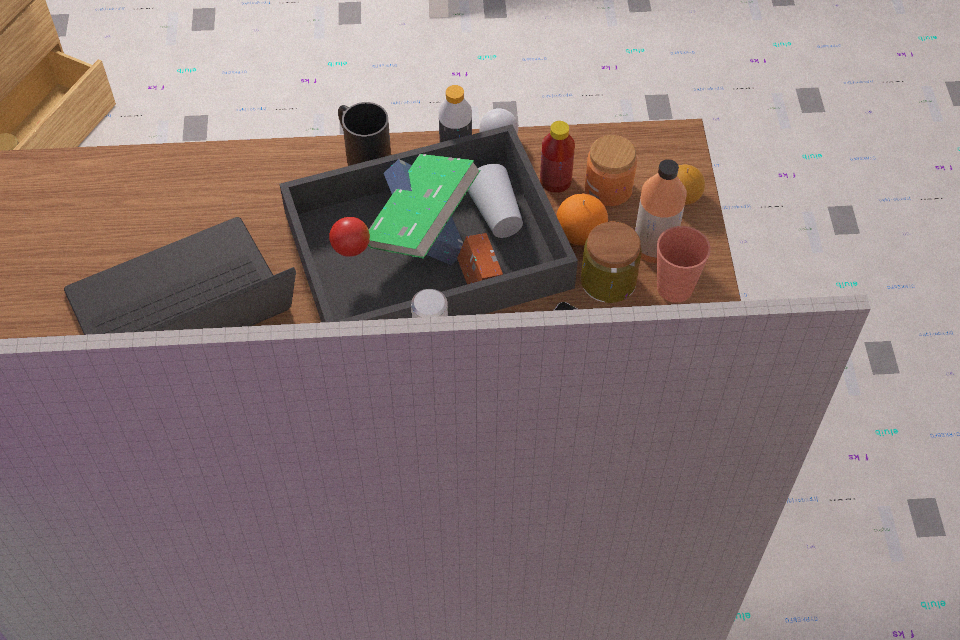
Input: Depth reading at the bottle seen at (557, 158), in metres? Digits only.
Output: 2.15
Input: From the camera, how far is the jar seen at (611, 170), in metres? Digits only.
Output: 2.13
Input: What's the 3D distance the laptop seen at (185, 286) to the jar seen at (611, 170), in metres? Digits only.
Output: 0.71
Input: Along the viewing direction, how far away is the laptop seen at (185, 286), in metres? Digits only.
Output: 2.10
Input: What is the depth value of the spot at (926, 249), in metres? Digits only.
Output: 3.08
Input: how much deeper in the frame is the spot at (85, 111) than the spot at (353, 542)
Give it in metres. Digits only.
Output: 1.26
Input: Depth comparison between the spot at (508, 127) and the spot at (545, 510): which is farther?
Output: spot at (508, 127)
